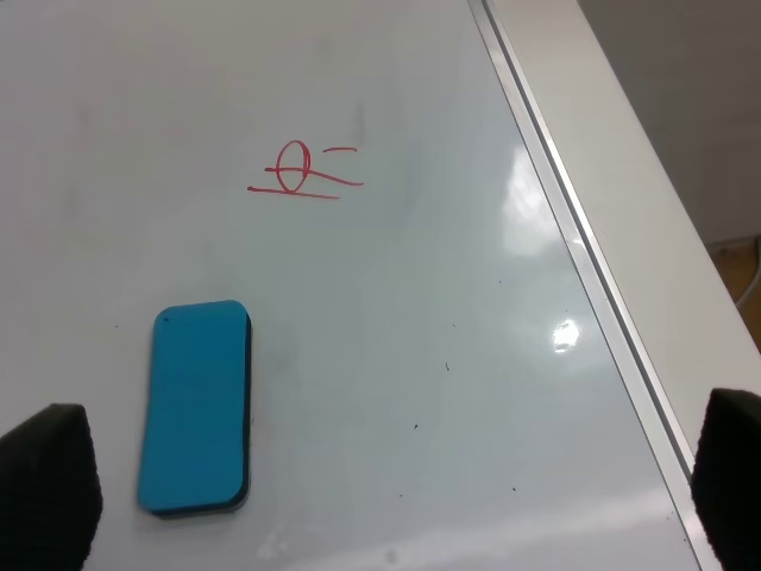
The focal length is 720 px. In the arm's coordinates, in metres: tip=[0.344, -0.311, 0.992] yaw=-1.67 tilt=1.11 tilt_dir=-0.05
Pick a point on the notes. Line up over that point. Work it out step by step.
Notes: at (303, 170)
Going straight down, the gripper lands: below the image
Error right in the image ≈ -0.062 m
Error up in the image ≈ 0.322 m
Image right, in the arm's axes = (cos(yaw), sin(yaw)) = (cos(-1.67), sin(-1.67)) = (-0.099, -0.995)
Image up, in the arm's axes = (-sin(yaw), cos(yaw)) = (0.995, -0.099)
Move = error right * image right + error up * image up = -0.062 * (-0.099, -0.995) + 0.322 * (0.995, -0.099) = (0.327, 0.030) m
Target = tip + move = (0.344, -0.311) + (0.327, 0.030) = (0.671, -0.281) m
Distance to move = sqrt(0.327^2 + 0.030^2) = 0.328 m
Lined up before the move (within 0.02 m)? 0.328 >= 0.02, so no
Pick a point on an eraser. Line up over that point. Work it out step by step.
Eraser: at (196, 406)
Going straight down, the gripper lands: below the image
Error right in the image ≈ -0.109 m
Error up in the image ≈ 0.143 m
Image right, in the arm's axes = (cos(yaw), sin(yaw)) = (cos(-1.67), sin(-1.67)) = (-0.099, -0.995)
Image up, in the arm's axes = (-sin(yaw), cos(yaw)) = (0.995, -0.099)
Move = error right * image right + error up * image up = -0.109 * (-0.099, -0.995) + 0.143 * (0.995, -0.099) = (0.153, 0.094) m
Target = tip + move = (0.344, -0.311) + (0.153, 0.094) = (0.497, -0.217) m
Distance to move = sqrt(0.153^2 + 0.094^2) = 0.180 m
Lined up before the move (within 0.02 m)? 0.180 >= 0.02, so no
